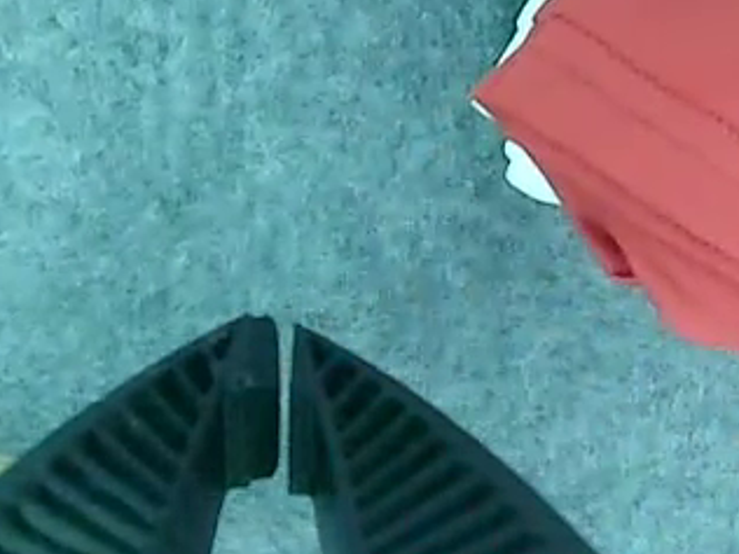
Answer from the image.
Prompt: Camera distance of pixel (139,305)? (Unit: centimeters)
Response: 24.1 cm

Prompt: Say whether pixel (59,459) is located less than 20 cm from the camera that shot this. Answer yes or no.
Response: yes

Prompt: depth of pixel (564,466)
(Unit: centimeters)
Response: 26.7 cm

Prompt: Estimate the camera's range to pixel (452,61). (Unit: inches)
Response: 9.2 in

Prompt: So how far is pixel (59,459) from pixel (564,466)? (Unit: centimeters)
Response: 18.4 cm

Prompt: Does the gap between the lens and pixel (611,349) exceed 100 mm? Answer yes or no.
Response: yes

